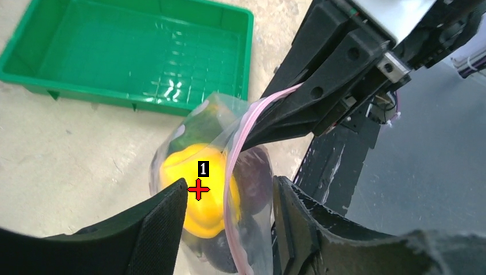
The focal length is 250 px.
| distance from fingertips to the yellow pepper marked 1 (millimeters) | 69 |
